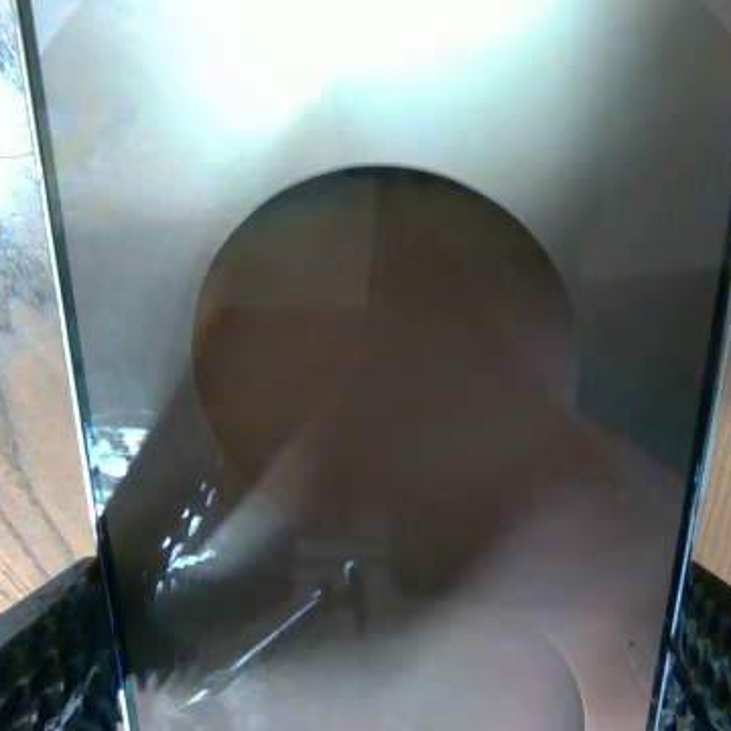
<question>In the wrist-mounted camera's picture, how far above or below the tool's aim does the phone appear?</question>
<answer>up 5.5 centimeters</answer>
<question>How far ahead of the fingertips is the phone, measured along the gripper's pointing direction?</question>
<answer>1.1 centimeters</answer>
